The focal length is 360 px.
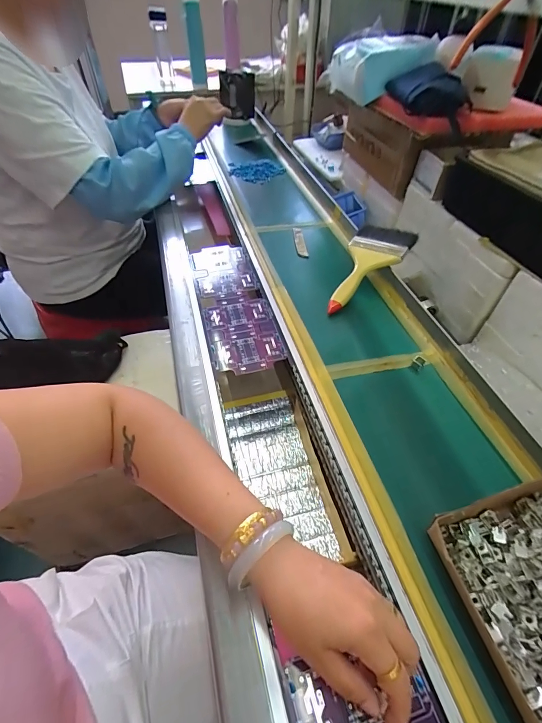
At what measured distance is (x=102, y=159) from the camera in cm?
68.1

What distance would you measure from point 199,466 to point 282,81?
1.518 m

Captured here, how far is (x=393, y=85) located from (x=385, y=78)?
0.083 feet

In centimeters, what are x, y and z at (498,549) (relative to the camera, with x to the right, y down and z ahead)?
(19.9, 16.5, 31.5)

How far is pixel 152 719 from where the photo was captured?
0.386m

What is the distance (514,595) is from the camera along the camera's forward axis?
28.7 cm

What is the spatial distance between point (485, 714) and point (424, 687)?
1.62 inches

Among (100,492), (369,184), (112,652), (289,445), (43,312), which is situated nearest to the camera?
(112,652)

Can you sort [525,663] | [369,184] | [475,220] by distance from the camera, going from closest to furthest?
[525,663] < [475,220] < [369,184]

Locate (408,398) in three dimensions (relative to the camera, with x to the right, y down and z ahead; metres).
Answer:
(0.181, 0.048, 0.473)

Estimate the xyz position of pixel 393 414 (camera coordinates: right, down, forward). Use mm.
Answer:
(157, 68, 459)

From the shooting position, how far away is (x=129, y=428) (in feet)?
1.053

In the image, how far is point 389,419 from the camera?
1.494ft

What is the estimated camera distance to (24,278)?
2.973ft

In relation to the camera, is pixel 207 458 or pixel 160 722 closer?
pixel 207 458

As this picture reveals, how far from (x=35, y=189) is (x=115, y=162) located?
0.173 m

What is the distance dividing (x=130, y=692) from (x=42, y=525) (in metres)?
0.544

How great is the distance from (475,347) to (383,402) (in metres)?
0.249

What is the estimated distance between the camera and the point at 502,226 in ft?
1.744

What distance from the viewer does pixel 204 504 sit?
28.2 centimetres

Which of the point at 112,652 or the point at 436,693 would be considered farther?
the point at 112,652

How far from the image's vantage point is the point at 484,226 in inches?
22.17

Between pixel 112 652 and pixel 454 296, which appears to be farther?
pixel 454 296
